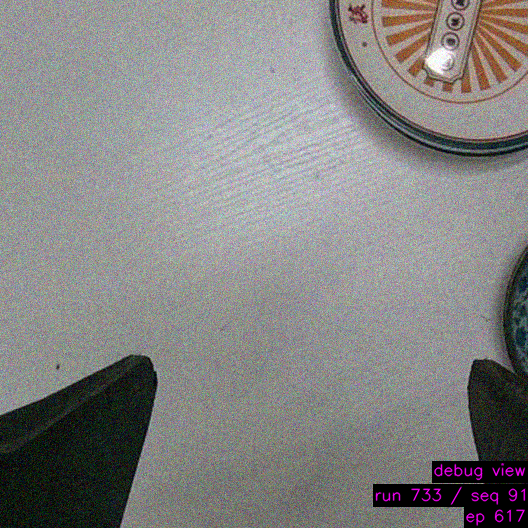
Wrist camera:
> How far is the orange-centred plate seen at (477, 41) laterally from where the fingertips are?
96 mm right.
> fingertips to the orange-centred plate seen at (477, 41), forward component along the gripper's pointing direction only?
Approximately 269 mm.
